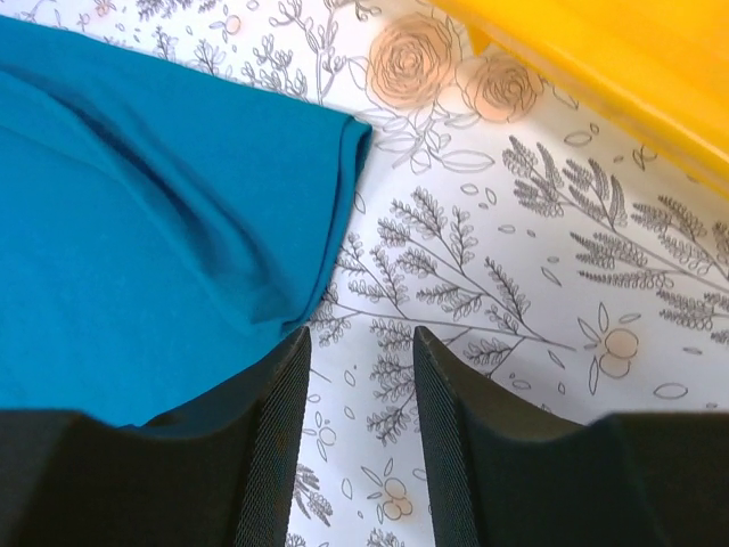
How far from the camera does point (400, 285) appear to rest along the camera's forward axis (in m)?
0.188

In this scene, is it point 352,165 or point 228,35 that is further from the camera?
point 228,35

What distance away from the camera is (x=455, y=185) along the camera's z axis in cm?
17.9

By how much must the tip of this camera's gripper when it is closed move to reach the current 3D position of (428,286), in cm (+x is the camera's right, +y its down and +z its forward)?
(2.7, -1.6, 3.4)

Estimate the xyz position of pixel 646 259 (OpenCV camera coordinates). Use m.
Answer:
(0.098, -0.007, 0.154)

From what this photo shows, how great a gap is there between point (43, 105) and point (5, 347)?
155 millimetres

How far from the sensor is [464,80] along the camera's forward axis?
17.7cm

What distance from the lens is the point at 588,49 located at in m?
0.104

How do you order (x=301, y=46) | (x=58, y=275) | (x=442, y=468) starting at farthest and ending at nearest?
(x=58, y=275) > (x=301, y=46) > (x=442, y=468)

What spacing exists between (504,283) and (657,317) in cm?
5.3

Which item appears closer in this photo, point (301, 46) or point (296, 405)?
point (296, 405)

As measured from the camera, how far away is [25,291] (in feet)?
0.911

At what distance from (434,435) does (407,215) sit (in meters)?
0.104

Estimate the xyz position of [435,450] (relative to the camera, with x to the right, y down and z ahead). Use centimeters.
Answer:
(1.6, 3.9, 10.2)

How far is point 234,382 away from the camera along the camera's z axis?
97mm

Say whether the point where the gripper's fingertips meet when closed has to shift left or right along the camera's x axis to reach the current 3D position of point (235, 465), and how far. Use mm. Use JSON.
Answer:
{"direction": "left", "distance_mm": 17}

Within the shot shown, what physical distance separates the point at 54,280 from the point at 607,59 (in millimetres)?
299

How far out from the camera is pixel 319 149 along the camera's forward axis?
19.1cm

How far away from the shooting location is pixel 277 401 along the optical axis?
0.305 feet

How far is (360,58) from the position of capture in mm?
193

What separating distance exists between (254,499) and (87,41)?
0.282 meters

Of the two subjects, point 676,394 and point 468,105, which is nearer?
point 676,394

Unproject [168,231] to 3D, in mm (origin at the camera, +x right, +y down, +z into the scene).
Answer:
(-100, -24, 227)

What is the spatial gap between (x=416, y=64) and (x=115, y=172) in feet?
0.550

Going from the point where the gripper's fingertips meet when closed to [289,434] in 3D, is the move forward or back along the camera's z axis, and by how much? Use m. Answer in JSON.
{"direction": "back", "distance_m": 0.042}

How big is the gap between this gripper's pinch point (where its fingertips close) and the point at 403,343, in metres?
0.043

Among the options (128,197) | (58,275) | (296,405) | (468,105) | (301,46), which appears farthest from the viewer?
(58,275)
